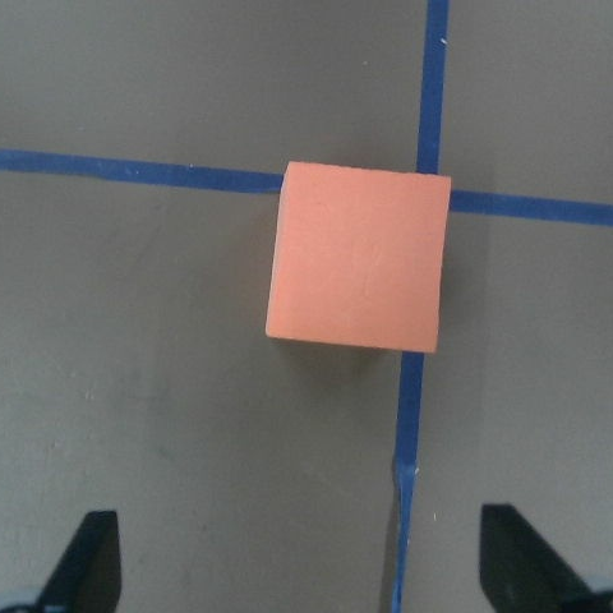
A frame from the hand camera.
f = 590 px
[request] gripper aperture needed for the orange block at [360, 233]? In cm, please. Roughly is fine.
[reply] Just about 6 cm.
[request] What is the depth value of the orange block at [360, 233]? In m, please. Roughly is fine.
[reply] It's 0.21 m away.
